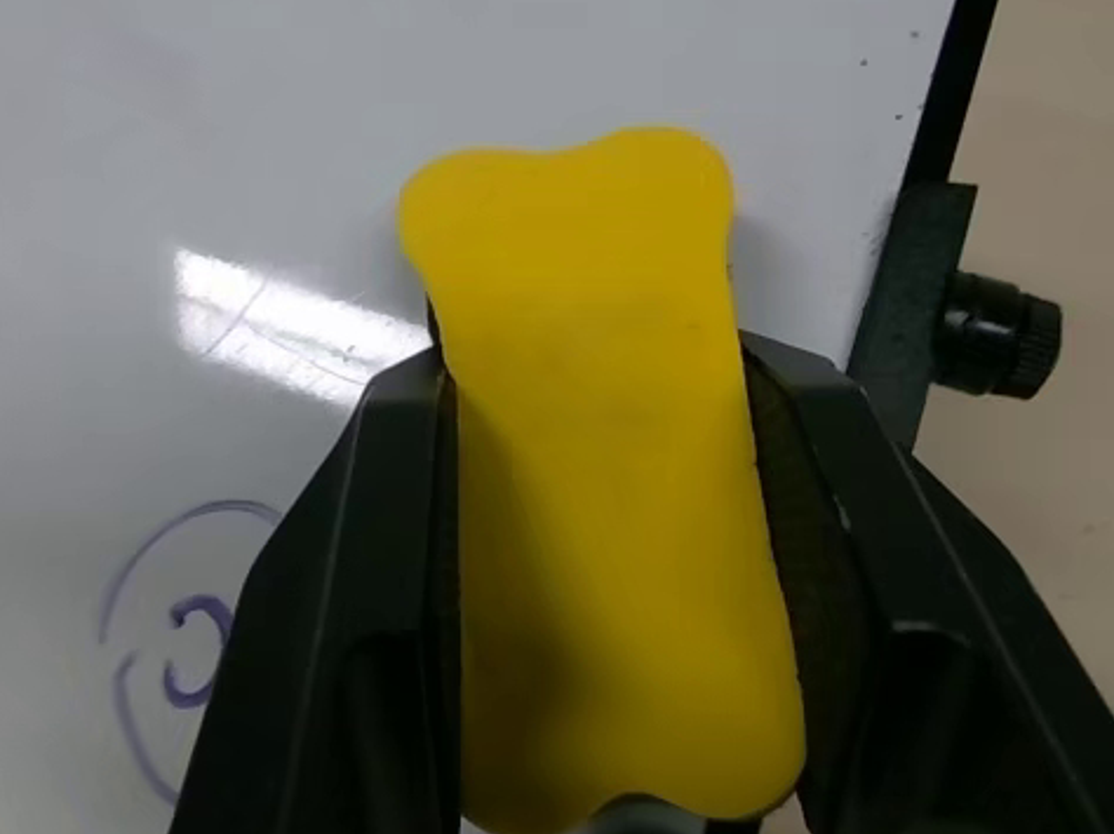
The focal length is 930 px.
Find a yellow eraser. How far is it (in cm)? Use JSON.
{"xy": [623, 626], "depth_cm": 8.2}
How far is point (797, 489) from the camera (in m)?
0.08
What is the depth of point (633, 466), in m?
0.09
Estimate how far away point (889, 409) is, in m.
0.11
